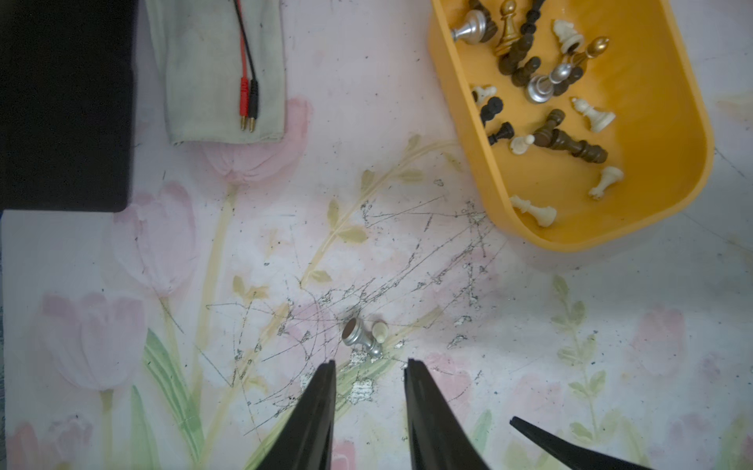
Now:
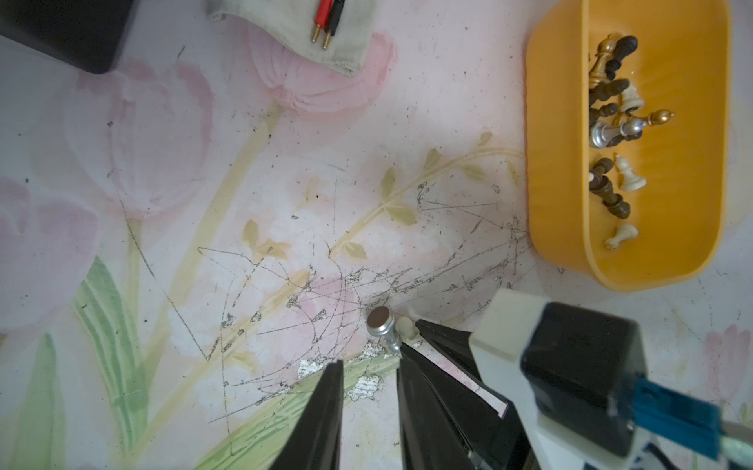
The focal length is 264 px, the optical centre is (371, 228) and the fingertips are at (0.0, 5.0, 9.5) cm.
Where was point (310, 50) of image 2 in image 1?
[242, 137]
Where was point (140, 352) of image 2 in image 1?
[188, 388]
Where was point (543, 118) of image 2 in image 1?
[453, 105]
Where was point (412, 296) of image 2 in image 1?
[383, 303]
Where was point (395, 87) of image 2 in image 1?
[317, 133]
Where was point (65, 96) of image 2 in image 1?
[109, 231]
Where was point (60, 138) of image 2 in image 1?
[112, 257]
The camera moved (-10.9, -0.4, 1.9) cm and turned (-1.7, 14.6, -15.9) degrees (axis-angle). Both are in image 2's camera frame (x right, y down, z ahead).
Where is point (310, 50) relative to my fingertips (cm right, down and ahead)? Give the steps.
Match in image 1: (242, 137)
Lens distortion: small
With the camera's turn undone = (242, 137) rotated by (1.7, -14.6, 15.9) degrees = (182, 64)
Disparity in x = 182 − 310 = -128 px
Pixels from centre = 182 − 371 = -189 px
Depth = (focal length × move right − pixels from centre × move ahead) ÷ disparity = (264 × (-10.9) − (-189) × 1.9) ÷ (-128) = (-2877.6 − (-359.1)) ÷ (-128) = -2518.5 ÷ (-128) = 19.7 cm
Right of the camera ≈ -4.5 cm
Down from the camera ≈ -12.4 cm
Offset = (right, down, depth) − fingertips = (-4.5, -12.4, 19.7) − (0.0, 5.0, 9.5) = (-4.5, -17.4, 10.2) cm
Would closing now pinch that exact spot? no
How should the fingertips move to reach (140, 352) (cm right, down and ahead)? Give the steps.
Match in image 1: (188, 388)
Lens distortion: small
With the camera's turn undone = (188, 388) rotated by (1.7, -14.6, 15.9) degrees = (18, 340)
Disparity in x = 18 − 140 = -122 px
Pixels from centre = 18 − 371 = -353 px
Depth = (focal length × move right − pixels from centre × move ahead) ÷ disparity = (264 × (-10.9) − (-353) × 1.9) ÷ (-122) = (-2877.6 − (-670.7)) ÷ (-122) = -2206.9 ÷ (-122) = 18.1 cm
Right of the camera ≈ -15.9 cm
Down from the camera ≈ 8.0 cm
Offset = (right, down, depth) − fingertips = (-15.9, 8.0, 18.1) − (0.0, 5.0, 9.5) = (-15.9, 3.0, 8.6) cm
Would closing now pinch that exact spot? no
